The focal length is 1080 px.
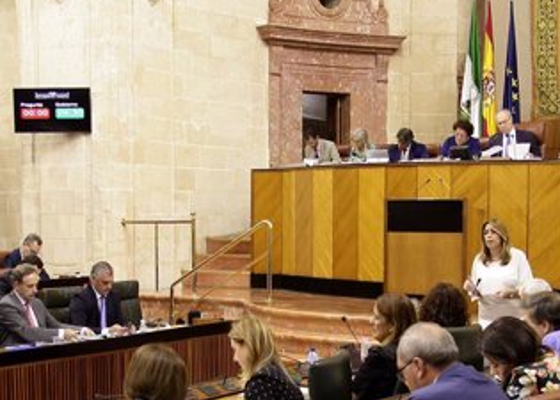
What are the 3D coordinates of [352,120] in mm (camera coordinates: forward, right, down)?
(14791, 963, -1068)

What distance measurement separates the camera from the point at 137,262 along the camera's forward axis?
1219 centimetres

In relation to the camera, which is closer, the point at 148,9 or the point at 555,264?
the point at 555,264

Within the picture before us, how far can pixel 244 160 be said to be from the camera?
13845 mm

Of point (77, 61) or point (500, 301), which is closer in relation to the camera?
point (500, 301)

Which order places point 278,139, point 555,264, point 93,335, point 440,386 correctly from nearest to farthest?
point 440,386 < point 93,335 < point 555,264 < point 278,139

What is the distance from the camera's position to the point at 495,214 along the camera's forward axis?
32.4 ft

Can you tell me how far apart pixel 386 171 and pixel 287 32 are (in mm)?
4392

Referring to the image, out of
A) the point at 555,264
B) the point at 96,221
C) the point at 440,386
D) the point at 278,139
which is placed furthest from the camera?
the point at 278,139

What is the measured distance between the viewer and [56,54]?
12134 mm

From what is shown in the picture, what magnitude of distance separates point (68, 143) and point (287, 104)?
3.34 meters

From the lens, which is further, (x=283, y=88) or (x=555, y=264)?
(x=283, y=88)

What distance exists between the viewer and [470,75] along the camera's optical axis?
13497 millimetres

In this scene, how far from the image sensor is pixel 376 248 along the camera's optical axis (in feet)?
34.1

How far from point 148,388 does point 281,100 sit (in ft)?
35.1

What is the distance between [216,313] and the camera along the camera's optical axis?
10991 mm

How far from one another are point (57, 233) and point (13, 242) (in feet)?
6.26

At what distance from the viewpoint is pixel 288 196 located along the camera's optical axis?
11293 millimetres

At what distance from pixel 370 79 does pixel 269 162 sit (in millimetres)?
1954

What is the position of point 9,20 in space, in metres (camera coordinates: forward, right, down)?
(13.62, -3.44, -2.30)

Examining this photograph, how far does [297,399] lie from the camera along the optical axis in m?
4.10

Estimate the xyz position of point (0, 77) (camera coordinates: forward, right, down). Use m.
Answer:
(13.71, -3.59, -1.59)

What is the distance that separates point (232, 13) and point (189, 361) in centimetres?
673
